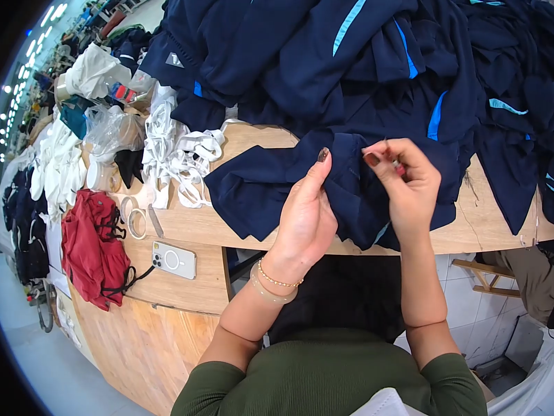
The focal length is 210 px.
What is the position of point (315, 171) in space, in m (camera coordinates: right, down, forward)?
(0.040, -0.038, 0.216)

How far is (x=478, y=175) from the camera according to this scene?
13.41 inches

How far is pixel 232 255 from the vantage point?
527 mm

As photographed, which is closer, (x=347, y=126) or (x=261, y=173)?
(x=347, y=126)

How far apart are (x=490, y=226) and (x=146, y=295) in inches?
40.51

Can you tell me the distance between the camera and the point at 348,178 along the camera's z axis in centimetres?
22.2

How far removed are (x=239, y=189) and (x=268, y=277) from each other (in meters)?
0.24

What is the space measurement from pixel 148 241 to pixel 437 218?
739mm

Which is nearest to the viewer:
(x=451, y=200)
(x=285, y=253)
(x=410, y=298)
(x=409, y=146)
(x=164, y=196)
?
(x=409, y=146)

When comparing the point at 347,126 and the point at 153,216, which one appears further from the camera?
the point at 153,216

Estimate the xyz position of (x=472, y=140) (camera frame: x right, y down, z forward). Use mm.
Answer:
(453, -163, 321)

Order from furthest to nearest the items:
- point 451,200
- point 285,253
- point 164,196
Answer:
point 164,196, point 451,200, point 285,253

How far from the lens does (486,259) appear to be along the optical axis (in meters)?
0.69

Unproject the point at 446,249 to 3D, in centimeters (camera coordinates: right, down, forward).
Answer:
(37.6, 9.7, 35.9)

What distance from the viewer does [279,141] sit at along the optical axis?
44.6 cm

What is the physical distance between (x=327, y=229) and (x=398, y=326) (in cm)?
31.9

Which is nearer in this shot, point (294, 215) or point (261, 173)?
point (294, 215)

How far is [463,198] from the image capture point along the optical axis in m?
0.35

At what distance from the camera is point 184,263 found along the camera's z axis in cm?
52.1

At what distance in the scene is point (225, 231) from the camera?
47.0 cm

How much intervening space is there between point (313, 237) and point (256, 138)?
0.32 metres

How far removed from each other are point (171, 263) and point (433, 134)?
683 mm

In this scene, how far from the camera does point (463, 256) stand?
101.1 cm
